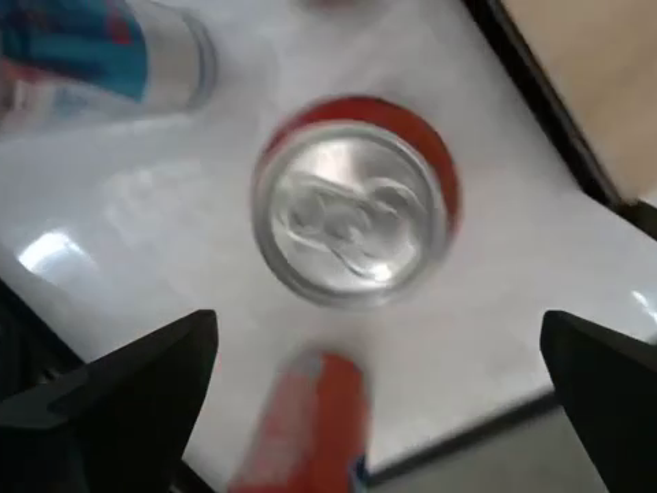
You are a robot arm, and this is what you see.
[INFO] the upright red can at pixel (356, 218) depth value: 122 mm
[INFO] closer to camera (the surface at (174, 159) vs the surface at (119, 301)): the surface at (174, 159)
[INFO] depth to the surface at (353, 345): 283 mm
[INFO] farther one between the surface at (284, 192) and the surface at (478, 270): the surface at (478, 270)
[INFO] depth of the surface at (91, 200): 275 mm
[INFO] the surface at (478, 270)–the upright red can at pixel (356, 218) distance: 154 mm
